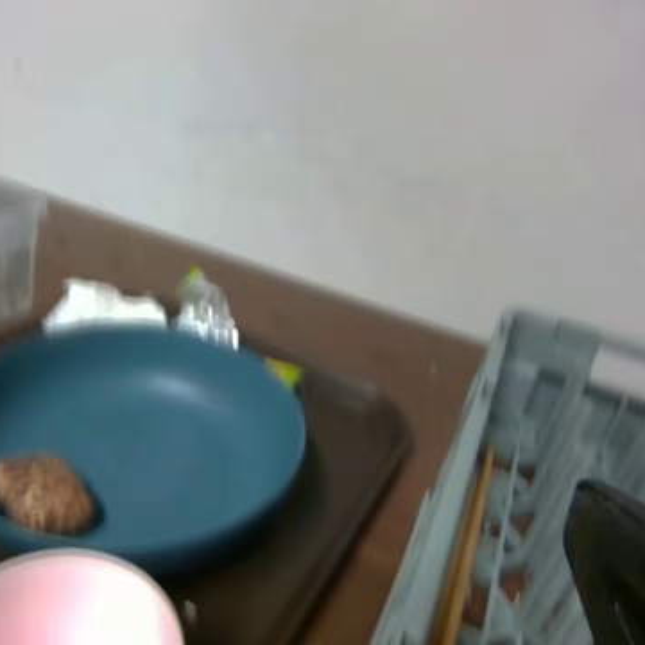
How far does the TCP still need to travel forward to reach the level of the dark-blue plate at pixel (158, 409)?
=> 26.8 cm
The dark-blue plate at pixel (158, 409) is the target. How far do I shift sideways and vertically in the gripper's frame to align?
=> 7.9 cm to the left, then 15.3 cm down
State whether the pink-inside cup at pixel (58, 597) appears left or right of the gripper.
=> left
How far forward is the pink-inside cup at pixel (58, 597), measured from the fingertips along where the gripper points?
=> 6.0 cm
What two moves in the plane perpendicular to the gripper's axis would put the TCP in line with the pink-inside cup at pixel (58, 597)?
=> 6.9 cm to the left, then 8.8 cm down
